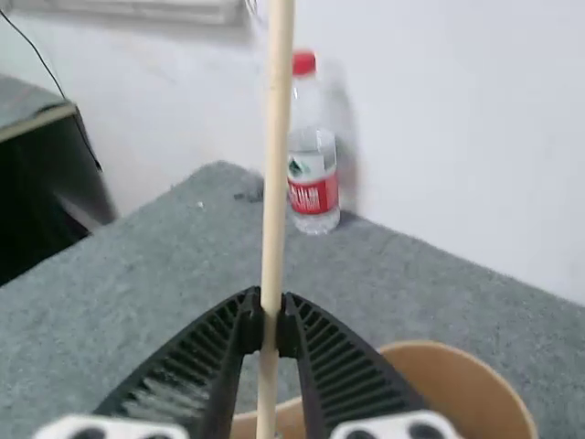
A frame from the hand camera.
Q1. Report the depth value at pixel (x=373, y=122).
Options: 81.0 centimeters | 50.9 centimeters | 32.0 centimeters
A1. 50.9 centimeters

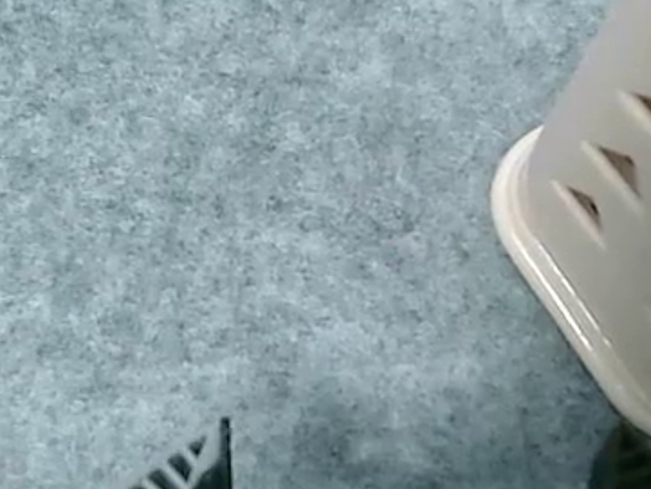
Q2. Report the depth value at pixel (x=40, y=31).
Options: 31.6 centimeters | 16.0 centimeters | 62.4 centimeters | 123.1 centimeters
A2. 16.0 centimeters

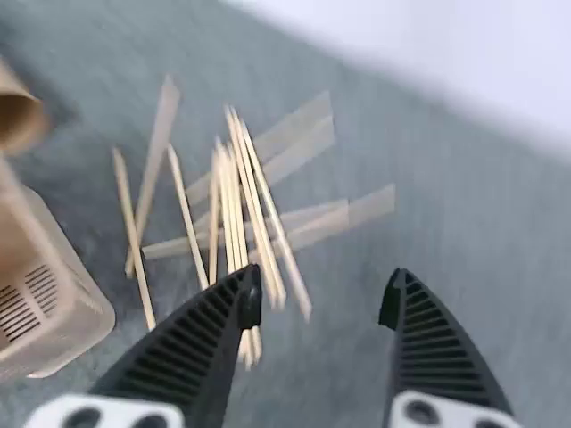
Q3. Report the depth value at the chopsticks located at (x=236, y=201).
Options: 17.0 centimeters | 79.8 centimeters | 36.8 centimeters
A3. 36.8 centimeters

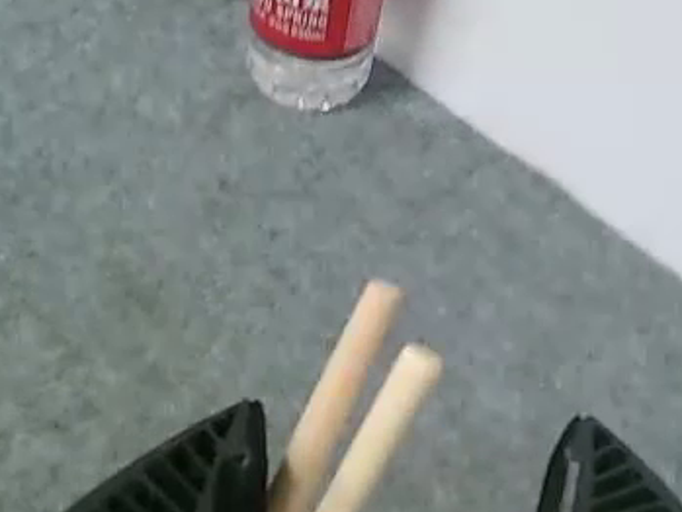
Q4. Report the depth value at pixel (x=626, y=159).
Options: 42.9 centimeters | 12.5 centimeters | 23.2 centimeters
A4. 42.9 centimeters

